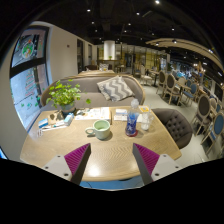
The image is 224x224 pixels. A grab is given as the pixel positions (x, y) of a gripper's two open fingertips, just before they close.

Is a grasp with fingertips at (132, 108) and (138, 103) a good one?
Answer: Yes

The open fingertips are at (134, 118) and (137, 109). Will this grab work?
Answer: No

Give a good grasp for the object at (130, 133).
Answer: [[127, 105], [141, 105]]

